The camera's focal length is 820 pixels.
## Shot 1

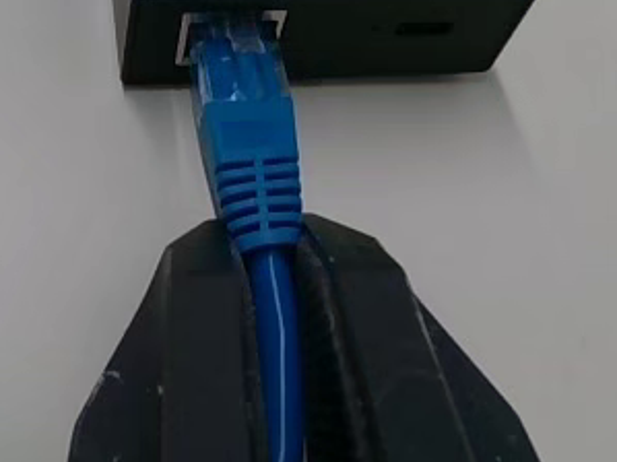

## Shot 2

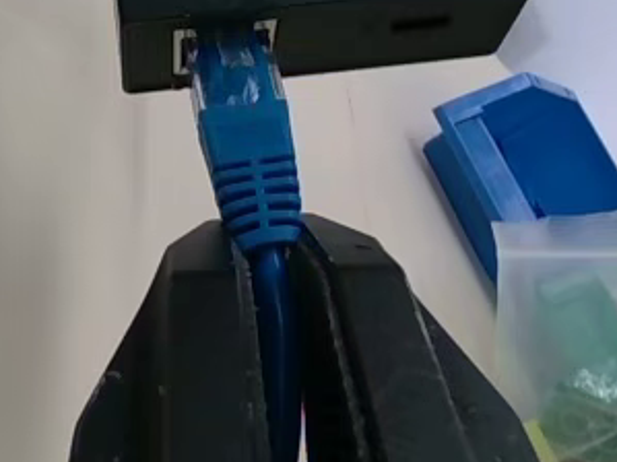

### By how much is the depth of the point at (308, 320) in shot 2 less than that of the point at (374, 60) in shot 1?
0.043 m

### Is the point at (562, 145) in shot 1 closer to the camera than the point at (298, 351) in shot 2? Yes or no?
no

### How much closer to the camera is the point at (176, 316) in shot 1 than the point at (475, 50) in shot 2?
0.061 m

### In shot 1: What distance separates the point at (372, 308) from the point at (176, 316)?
0.017 m

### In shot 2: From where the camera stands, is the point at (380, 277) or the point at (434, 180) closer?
the point at (380, 277)

